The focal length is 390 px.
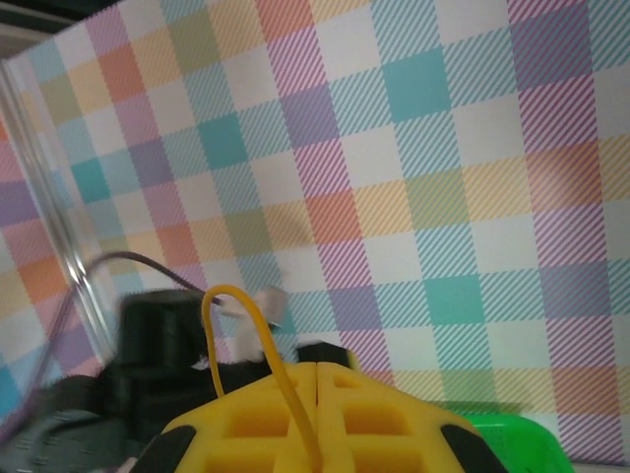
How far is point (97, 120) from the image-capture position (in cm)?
78.7

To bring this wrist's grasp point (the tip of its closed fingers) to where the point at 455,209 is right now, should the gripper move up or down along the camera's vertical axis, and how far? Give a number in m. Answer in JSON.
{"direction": "up", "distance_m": 0.080}

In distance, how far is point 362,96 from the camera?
603 millimetres

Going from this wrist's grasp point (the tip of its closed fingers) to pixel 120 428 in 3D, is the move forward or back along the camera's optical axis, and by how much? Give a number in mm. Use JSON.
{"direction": "forward", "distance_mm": 184}

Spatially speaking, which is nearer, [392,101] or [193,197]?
[392,101]

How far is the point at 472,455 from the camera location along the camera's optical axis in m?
0.06

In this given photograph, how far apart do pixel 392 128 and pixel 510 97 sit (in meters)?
0.17

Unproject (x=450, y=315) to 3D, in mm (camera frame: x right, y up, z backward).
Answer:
(239, -133, -658)

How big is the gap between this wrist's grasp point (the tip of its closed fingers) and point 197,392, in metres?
0.25

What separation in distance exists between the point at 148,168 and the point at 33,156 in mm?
295

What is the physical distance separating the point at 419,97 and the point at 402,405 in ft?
1.90

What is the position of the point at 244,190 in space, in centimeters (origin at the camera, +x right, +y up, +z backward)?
(-12.3, 8.8, -72.2)

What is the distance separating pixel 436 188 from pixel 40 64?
82.8 centimetres

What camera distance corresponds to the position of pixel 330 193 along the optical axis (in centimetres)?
66.7

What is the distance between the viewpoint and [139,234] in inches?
33.00

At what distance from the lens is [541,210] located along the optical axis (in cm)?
56.5

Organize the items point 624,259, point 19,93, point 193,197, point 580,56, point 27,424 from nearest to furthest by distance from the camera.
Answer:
point 27,424, point 580,56, point 624,259, point 193,197, point 19,93

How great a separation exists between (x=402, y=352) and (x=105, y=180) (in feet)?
2.31

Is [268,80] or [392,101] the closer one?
[392,101]

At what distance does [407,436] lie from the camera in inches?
2.44

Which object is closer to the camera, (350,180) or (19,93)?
(350,180)

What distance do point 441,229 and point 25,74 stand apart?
902 mm

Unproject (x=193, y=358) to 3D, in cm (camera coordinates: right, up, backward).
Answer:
(-9.3, -9.6, -30.7)

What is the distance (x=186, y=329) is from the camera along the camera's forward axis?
0.30m

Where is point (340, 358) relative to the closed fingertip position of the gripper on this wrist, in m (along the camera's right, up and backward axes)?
(0.025, -0.074, -0.257)

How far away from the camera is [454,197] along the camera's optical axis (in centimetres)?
60.1

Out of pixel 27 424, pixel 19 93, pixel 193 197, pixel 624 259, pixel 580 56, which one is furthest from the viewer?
pixel 19 93
